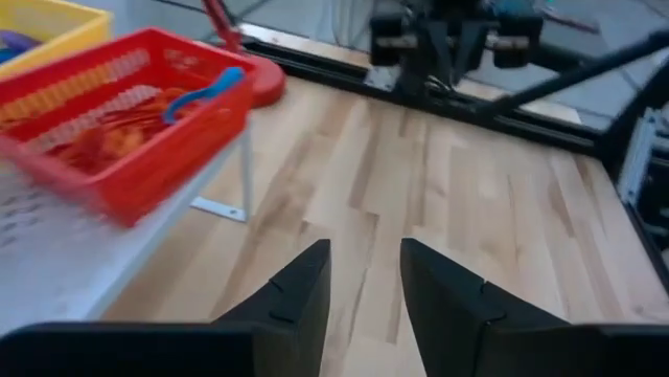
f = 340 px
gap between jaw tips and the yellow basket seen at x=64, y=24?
Approximately 0.339 m
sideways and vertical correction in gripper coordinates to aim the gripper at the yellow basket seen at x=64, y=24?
0.243 m to the left, 0.092 m up
